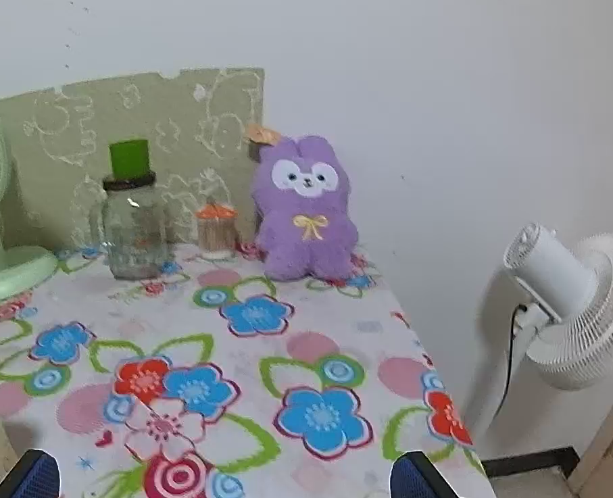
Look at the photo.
(1) Does the spot at column 233, row 462 sit beyond the 0.2 meters mark from the camera? True or false?
Solution: true
(2) Camera distance of the spot at column 14, row 40? Tell me briefly.
Solution: The spot at column 14, row 40 appears at a camera distance of 0.495 meters.
(3) Along the viewing direction, how far away is the spot at column 334, row 34? Tell me briefly.
Solution: Looking through the camera, the spot at column 334, row 34 is about 0.584 meters away.
